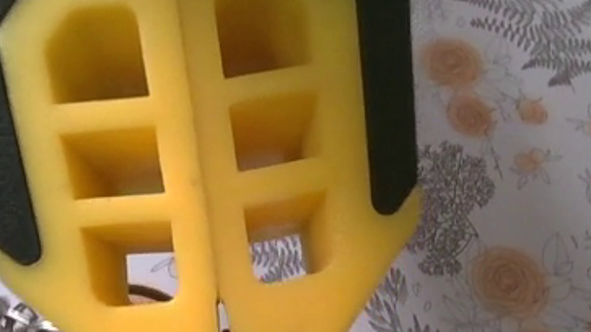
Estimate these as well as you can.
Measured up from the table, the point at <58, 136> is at 9.5 in.
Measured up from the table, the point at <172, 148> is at 9.5 in.
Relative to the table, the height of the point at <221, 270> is 9.1 in.
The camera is 11.9 in above the table.
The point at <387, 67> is 9.7 in above the table.
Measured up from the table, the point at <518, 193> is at 0.0 in.
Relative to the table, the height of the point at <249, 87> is 9.6 in.
